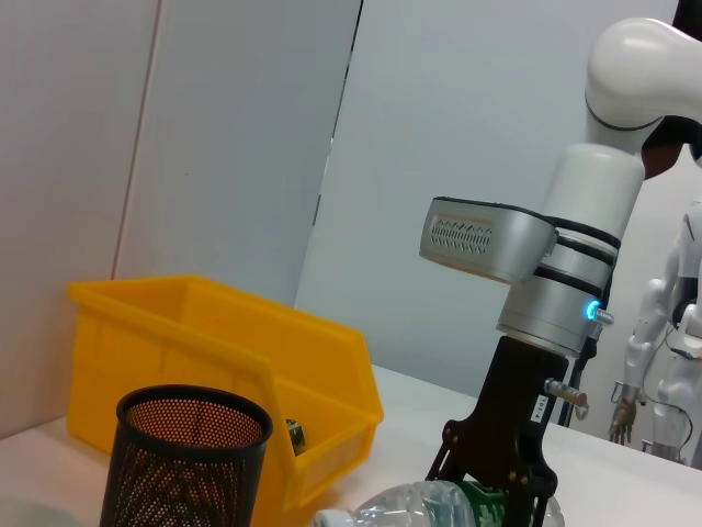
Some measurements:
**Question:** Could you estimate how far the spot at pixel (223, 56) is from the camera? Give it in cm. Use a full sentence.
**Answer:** In this image, the depth of the spot at pixel (223, 56) is roughly 62.5 centimeters.

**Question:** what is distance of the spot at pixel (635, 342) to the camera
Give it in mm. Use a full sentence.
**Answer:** Looking through the camera, the spot at pixel (635, 342) is about 2257 millimeters away.

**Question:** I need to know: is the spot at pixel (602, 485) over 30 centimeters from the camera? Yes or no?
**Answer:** yes

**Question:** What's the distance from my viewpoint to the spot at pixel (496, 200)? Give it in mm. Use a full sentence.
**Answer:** From the lens, the spot at pixel (496, 200) is about 884 millimeters away.

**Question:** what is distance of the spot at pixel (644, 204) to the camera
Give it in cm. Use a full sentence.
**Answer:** Along the camera's viewing axis, the spot at pixel (644, 204) is 232.3 centimeters out.

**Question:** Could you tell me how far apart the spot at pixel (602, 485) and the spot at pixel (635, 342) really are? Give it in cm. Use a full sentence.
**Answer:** From the spot at pixel (602, 485) to the spot at pixel (635, 342) it is 176.1 centimeters.

